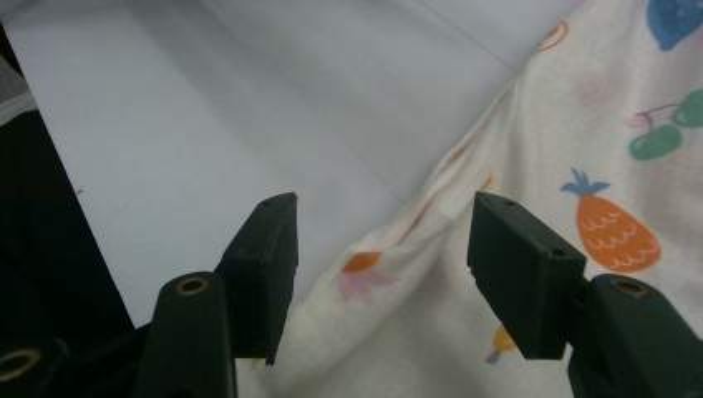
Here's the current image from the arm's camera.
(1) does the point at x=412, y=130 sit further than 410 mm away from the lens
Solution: no
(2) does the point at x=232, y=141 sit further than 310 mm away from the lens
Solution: no
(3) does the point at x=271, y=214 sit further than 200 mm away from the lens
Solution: no
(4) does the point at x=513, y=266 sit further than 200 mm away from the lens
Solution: no
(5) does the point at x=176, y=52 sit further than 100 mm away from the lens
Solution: yes
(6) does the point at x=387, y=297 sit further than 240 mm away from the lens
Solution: no
